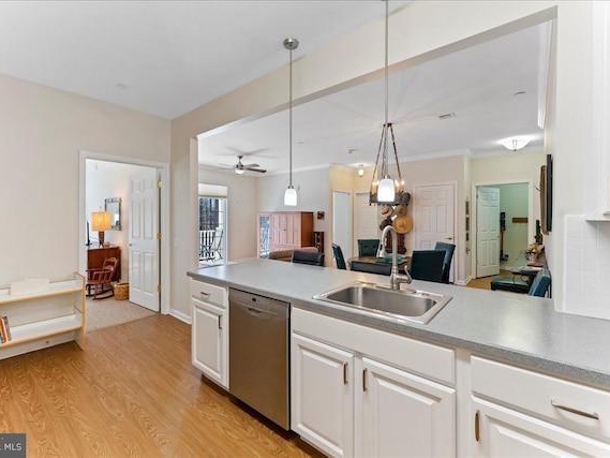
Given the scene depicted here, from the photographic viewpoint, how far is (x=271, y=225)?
7.72 metres

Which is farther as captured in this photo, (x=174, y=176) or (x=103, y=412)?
(x=174, y=176)

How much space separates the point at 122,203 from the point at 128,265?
112cm

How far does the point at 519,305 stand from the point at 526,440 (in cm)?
69

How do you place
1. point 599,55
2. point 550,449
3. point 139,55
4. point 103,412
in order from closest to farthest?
1. point 550,449
2. point 599,55
3. point 103,412
4. point 139,55

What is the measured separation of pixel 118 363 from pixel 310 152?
183 inches

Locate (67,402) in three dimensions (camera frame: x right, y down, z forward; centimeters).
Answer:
(-169, 123, 211)

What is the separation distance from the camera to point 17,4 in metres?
1.85

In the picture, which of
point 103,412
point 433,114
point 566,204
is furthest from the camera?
point 433,114

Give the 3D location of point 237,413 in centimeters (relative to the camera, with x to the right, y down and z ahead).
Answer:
(-46, 125, 205)

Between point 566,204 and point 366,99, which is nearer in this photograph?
point 566,204

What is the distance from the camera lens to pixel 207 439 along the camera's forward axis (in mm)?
1818

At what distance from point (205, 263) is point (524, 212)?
789cm

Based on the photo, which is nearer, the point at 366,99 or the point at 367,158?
the point at 366,99

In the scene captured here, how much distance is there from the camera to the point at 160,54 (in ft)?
8.05

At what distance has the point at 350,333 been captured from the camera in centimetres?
149

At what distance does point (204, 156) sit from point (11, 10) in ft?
14.1

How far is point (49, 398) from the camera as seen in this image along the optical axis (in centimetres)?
216

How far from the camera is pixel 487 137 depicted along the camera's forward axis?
509 centimetres

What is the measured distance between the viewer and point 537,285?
206cm

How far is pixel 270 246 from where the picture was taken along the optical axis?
7.79m

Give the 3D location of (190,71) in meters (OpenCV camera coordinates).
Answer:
(-1.05, -1.43, 2.74)

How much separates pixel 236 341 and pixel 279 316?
0.48m
